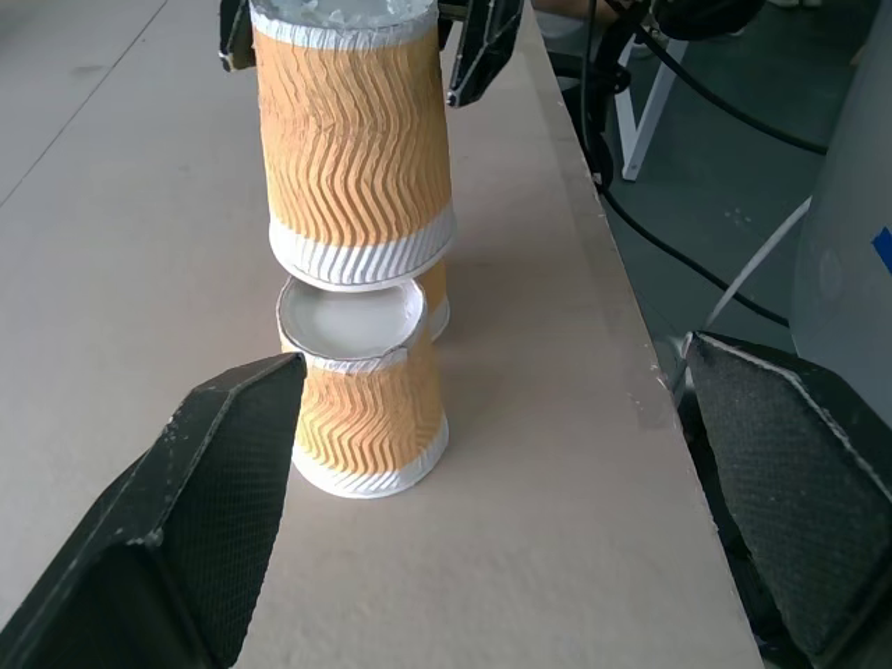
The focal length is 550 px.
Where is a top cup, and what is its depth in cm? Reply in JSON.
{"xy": [351, 87], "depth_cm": 14.5}
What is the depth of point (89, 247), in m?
0.327
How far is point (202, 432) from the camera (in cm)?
6.6
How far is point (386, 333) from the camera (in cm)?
18.6
